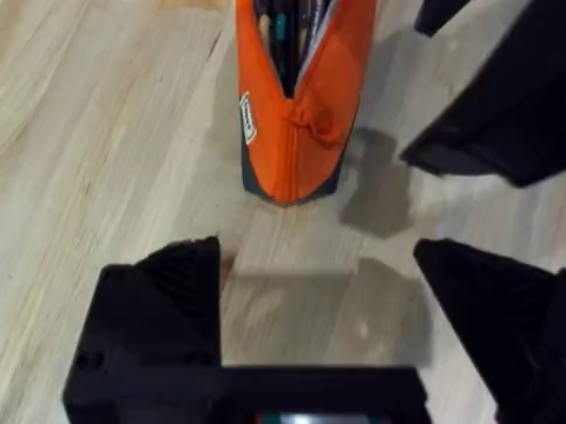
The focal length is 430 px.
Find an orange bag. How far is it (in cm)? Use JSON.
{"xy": [296, 128], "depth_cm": 28.1}
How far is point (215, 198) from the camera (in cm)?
36.8
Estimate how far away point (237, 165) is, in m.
0.372
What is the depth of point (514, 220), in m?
0.337
